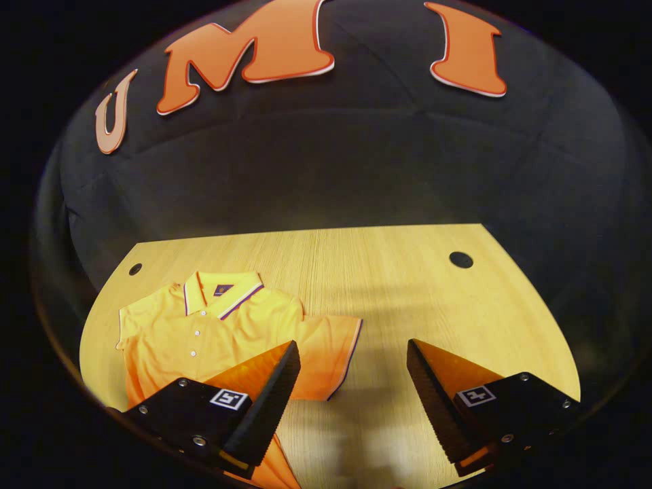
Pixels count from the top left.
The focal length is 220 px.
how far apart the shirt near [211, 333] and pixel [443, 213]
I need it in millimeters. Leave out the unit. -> 535
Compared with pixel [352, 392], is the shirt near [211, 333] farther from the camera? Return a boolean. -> true
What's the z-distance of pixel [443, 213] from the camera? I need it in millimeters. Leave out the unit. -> 447
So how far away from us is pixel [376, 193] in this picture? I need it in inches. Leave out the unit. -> 16.5
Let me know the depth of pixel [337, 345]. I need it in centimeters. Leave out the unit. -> 25.9
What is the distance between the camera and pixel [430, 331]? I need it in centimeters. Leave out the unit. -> 25.4
